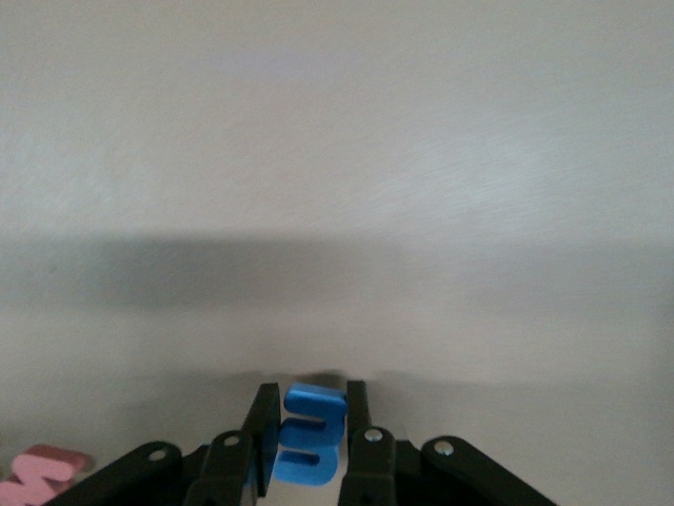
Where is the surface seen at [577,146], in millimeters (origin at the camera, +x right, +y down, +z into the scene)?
(98, -45, 166)

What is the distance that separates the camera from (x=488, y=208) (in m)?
0.168

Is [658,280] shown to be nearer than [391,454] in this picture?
No

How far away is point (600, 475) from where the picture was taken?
17.5 centimetres

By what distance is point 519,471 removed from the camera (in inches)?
6.87

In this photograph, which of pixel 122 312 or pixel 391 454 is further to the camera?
pixel 122 312

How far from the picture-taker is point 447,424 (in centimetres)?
17.3

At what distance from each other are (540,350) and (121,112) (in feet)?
0.658

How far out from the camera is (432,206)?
168 millimetres

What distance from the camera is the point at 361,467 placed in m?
0.100

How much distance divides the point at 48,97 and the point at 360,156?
13.0 cm

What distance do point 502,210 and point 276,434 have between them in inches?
4.92

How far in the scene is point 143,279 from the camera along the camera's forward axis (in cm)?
17.0

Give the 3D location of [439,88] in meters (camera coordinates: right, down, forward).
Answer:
(0.041, -0.068, 0.165)

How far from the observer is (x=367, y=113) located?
165 mm

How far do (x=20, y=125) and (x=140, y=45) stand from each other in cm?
6.0

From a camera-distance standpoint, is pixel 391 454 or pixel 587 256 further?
pixel 587 256

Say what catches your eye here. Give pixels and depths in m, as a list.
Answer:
- small chunky blue toy letter [306, 434]: 0.145 m
